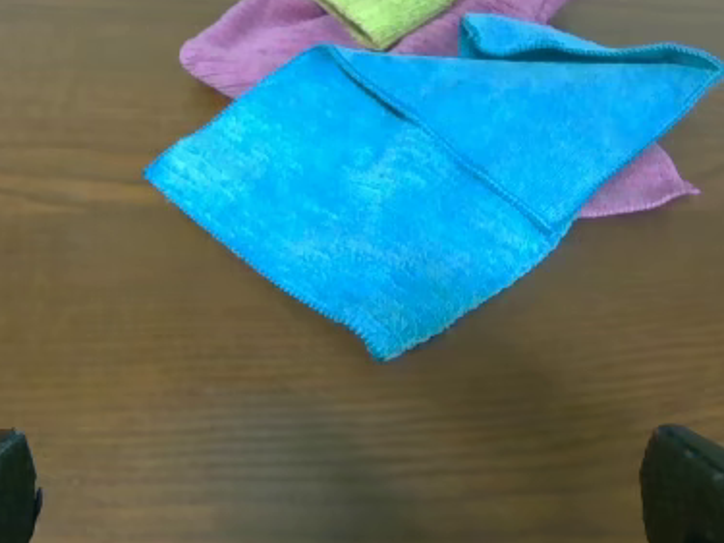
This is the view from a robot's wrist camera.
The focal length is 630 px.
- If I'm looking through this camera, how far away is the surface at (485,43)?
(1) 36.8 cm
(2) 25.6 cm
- 1
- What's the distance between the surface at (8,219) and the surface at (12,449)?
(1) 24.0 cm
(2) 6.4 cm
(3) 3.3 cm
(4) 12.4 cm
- 1
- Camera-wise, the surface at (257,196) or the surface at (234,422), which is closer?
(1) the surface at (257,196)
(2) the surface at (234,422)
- 2
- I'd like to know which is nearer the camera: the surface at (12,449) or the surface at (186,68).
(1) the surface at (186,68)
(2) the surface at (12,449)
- 2
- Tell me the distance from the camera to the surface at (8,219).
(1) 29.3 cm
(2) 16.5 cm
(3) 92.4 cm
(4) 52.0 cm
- 1
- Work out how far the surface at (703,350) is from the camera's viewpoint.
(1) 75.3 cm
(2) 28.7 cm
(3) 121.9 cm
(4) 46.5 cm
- 2
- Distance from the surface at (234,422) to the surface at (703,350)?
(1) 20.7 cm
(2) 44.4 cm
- 1
